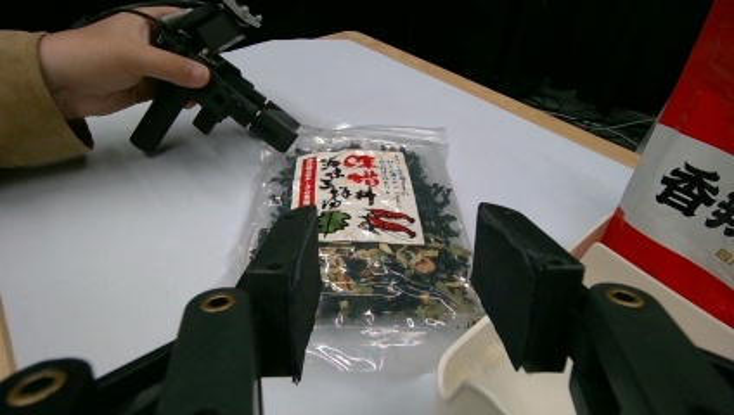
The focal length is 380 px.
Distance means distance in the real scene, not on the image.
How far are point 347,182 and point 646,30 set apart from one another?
1981 millimetres

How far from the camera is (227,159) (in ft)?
1.22

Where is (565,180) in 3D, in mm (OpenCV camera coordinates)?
(196, -28, 368)

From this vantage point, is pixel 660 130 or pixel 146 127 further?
pixel 146 127

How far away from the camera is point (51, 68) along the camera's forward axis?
0.28 metres

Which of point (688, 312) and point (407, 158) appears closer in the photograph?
point (688, 312)

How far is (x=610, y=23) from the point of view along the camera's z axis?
5.672ft

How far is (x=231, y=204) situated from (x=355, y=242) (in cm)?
13.0

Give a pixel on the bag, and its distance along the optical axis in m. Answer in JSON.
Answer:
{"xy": [364, 227], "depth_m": 0.275}

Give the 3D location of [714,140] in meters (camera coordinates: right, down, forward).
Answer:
(0.182, -0.036, 0.195)

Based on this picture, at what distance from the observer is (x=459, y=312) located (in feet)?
0.78

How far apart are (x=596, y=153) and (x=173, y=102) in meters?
0.43

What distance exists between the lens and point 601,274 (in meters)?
0.22

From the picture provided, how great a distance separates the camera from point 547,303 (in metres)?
0.07

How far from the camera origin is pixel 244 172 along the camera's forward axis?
1.184 ft

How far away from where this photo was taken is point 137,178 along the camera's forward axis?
34.5 cm

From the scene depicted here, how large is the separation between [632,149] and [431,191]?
5.771 ft

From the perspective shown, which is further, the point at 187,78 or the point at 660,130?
the point at 187,78

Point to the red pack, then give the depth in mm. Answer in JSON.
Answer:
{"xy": [693, 173], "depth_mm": 205}
